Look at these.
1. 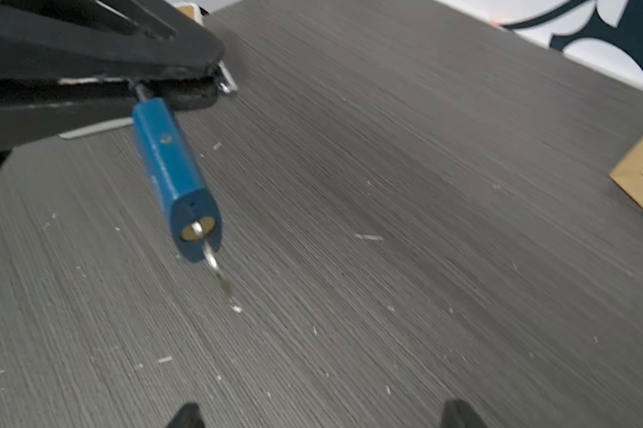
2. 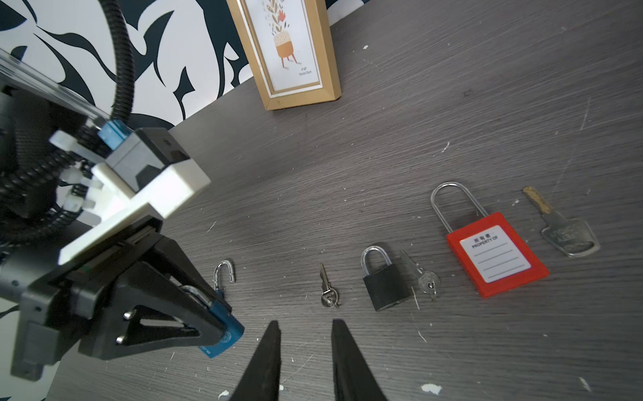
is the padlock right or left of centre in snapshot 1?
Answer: left
